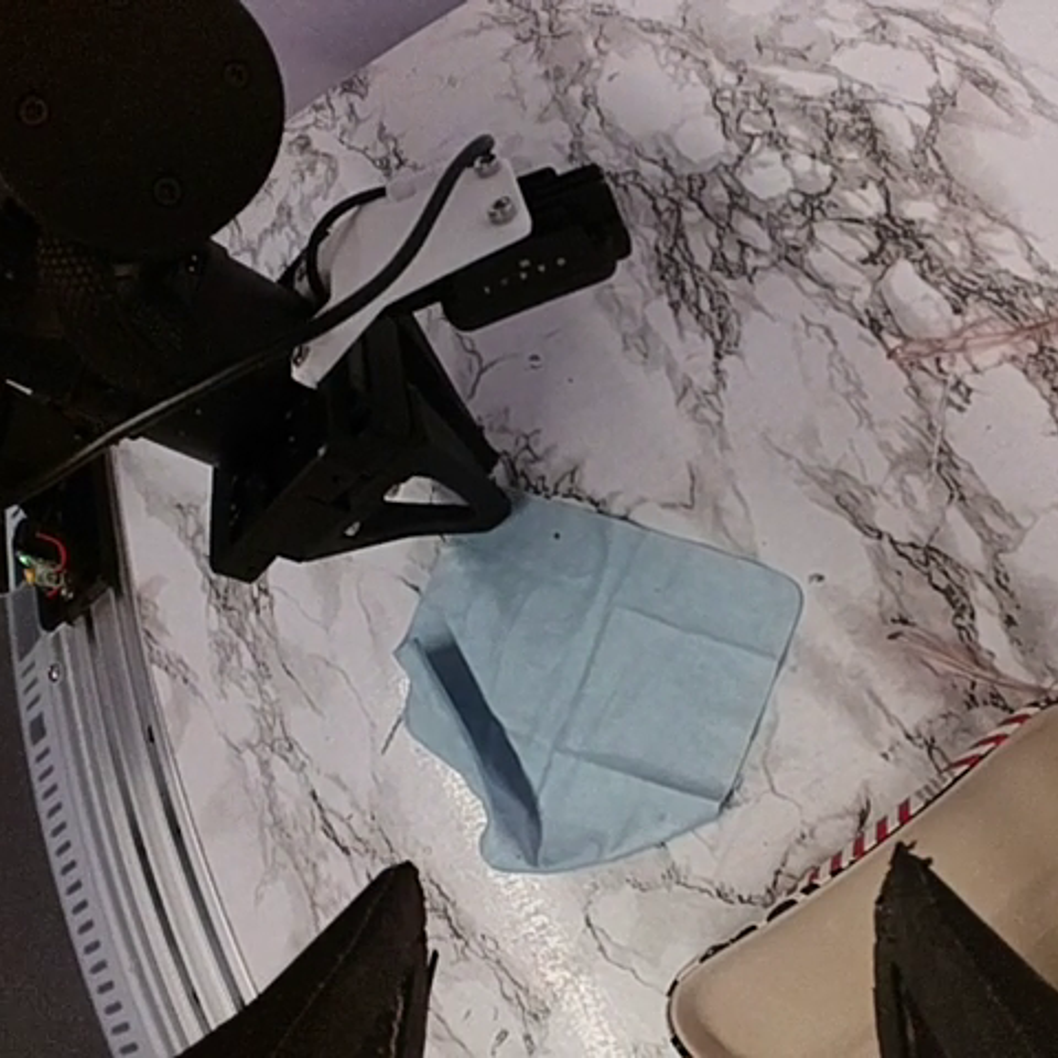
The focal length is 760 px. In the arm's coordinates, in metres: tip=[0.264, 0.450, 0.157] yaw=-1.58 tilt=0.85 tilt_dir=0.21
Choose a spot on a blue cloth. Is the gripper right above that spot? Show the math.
Blue cloth: at (589, 655)
Spot straight below the gripper: (758, 846)
Gap right in the image ≈ -0.056 m
Gap up in the image ≈ 0.065 m
Image right, in the arm's axes = (cos(yaw), sin(yaw)) = (cos(-1.58), sin(-1.58)) = (-0.009, -1.000)
Image up, in the arm's axes = (-sin(yaw), cos(yaw)) = (1.000, -0.009)
Move = gap right × image right + gap up × image up = -0.056 × (-0.009, -1.000) + 0.065 × (1.000, -0.009) = (0.066, 0.055) m
New position = tip + move = (0.264, 0.450) + (0.066, 0.055) = (0.330, 0.505) m
Length of the move = √(0.066² + 0.055²) = 0.086 m
Lined up (within 0.02 m)? 0.086 ≥ 0.02, so no
